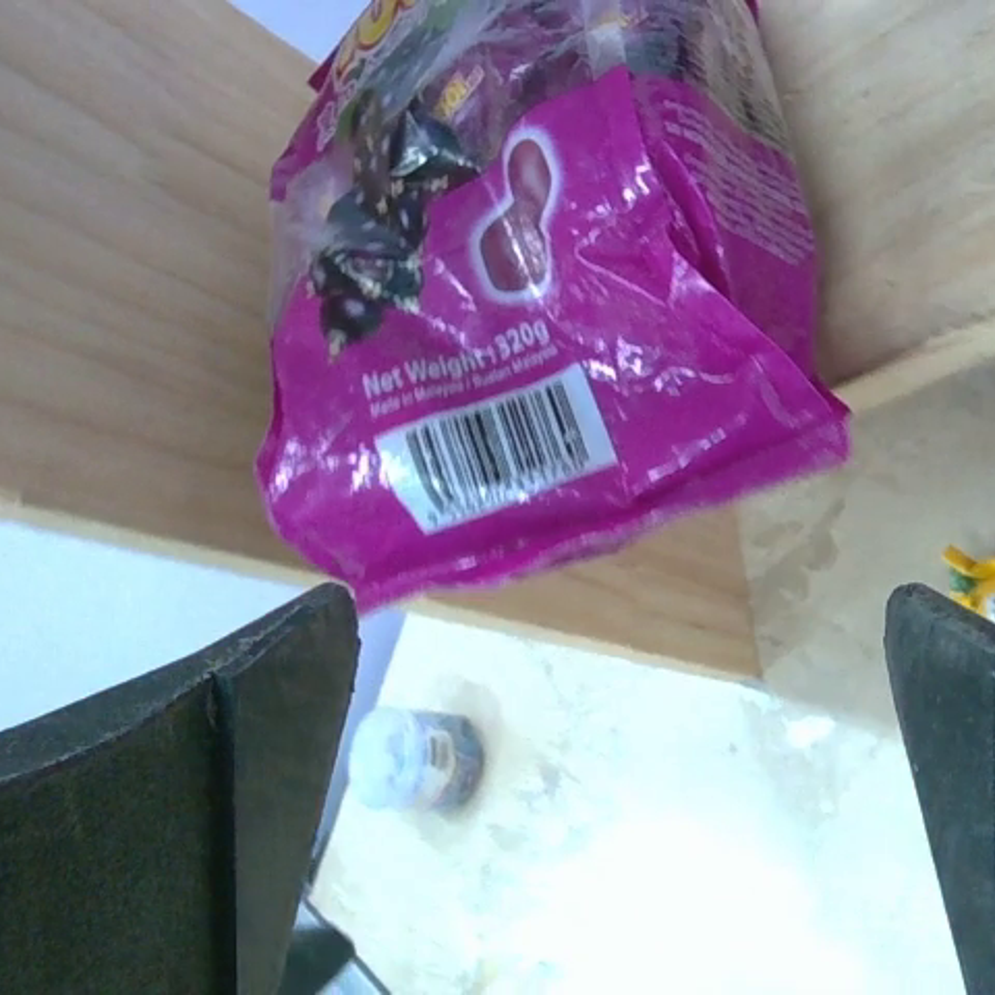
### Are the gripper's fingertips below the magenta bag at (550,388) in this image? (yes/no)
yes

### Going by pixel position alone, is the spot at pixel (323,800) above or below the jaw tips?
below

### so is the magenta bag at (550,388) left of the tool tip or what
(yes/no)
yes

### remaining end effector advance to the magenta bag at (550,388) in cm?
5.2 cm

